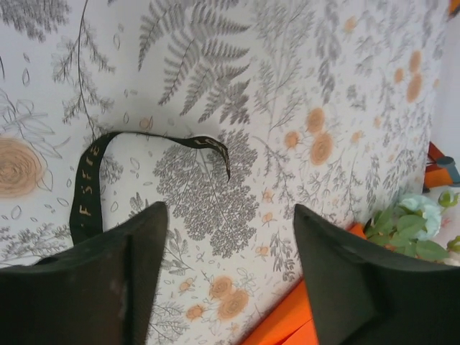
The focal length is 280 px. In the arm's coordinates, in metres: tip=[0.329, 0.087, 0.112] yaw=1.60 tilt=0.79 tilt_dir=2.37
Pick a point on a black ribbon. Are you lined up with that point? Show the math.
Black ribbon: at (85, 222)
Where the gripper would land if lowered vertically: (155, 160)
Gap right in the image ≈ -0.060 m
Gap up in the image ≈ -0.039 m
Image right, in the arm's axes = (cos(yaw), sin(yaw)) = (cos(1.60), sin(1.60)) = (-0.029, 1.000)
Image up, in the arm's axes = (-sin(yaw), cos(yaw)) = (-1.000, -0.029)
Move = gap right × image right + gap up × image up = -0.060 × (-0.029, 1.000) + (-0.039) × (-1.000, -0.029) = (0.041, -0.059) m
Goal = tip + move = (0.329, 0.087) + (0.041, -0.059) = (0.370, 0.028) m
Distance to move = √(0.041² + (-0.059)²) = 0.072 m
Lined up (within 0.02 m)? 0.072 ≥ 0.02, so no
